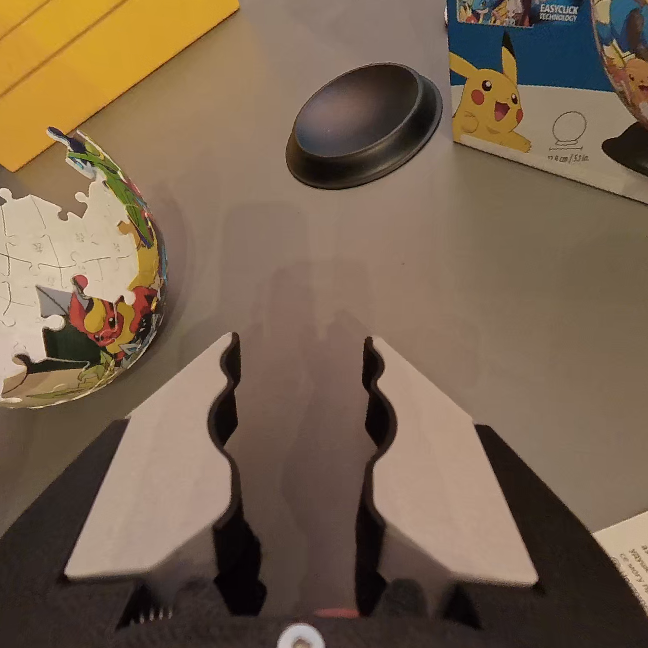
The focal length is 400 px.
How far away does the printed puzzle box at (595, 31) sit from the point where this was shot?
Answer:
approx. 0.146 meters
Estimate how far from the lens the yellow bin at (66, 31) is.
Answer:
approx. 0.347 meters
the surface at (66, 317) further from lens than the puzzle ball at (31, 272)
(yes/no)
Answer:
no
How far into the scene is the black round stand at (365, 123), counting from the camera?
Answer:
approx. 0.236 meters
